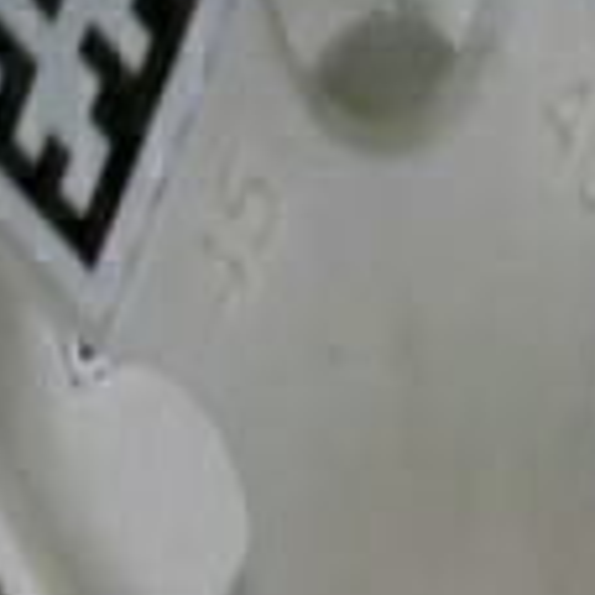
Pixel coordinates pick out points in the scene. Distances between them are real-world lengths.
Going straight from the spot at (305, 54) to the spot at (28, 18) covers 10.9 centimeters.
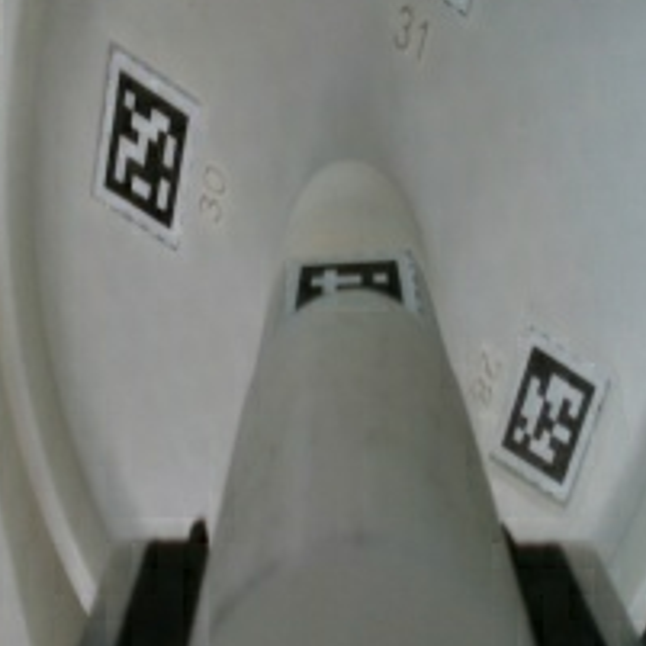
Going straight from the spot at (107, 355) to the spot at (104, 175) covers 3.2 centimeters.
